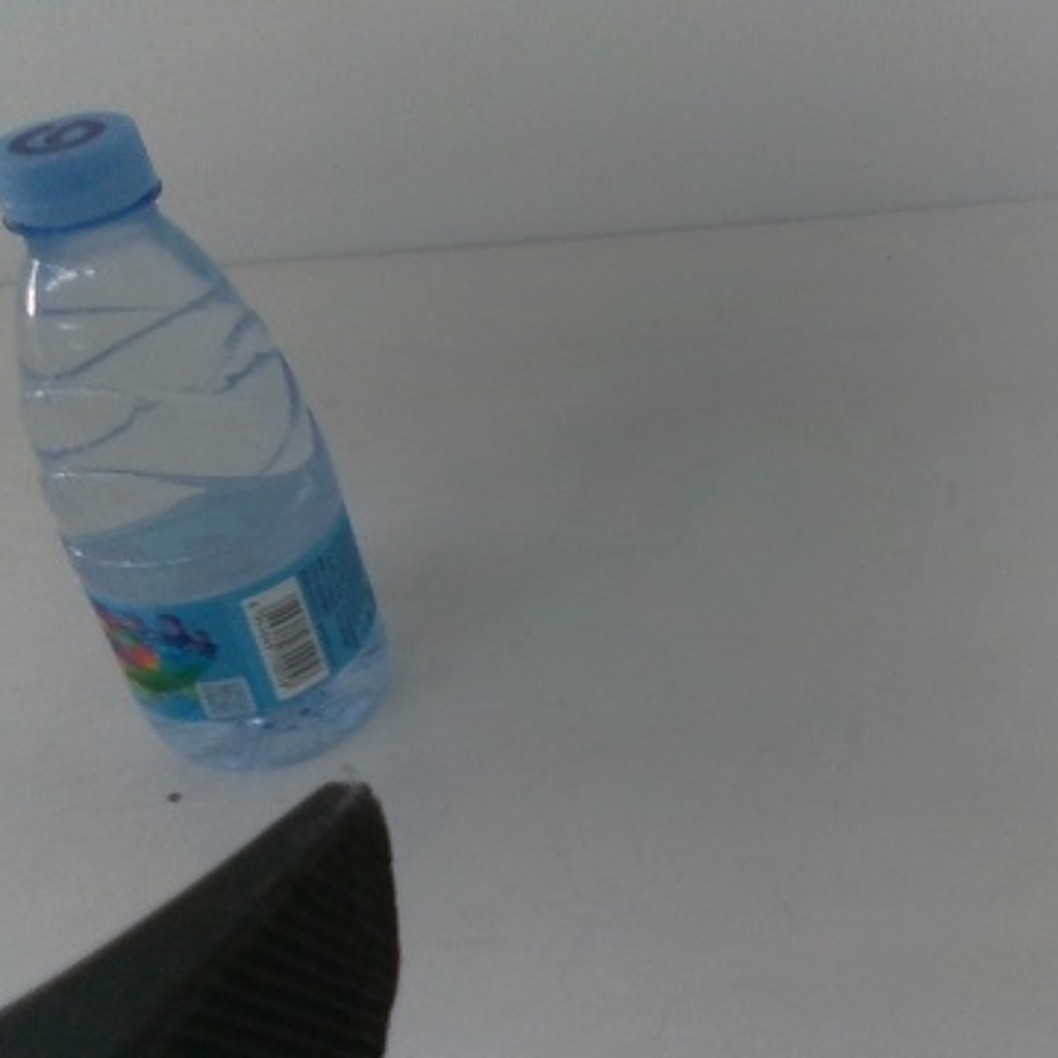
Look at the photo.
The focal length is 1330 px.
Question: Give me the longest visible dimension of the bottle. (in centimeters) Roughly is fine. Number only.
Answer: 16

Question: Checking: how far is the bottle from my camera right now (centimeters)? Roughly is fine. Number only.
Answer: 30

